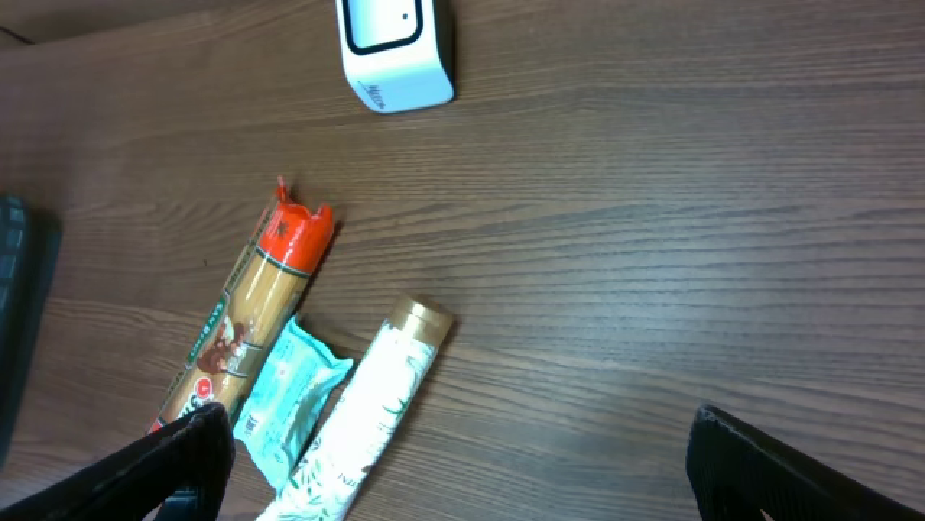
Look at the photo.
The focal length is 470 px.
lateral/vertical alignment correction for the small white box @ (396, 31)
Left 5.4 centimeters, then up 8.2 centimeters
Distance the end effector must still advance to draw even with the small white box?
35.8 centimeters
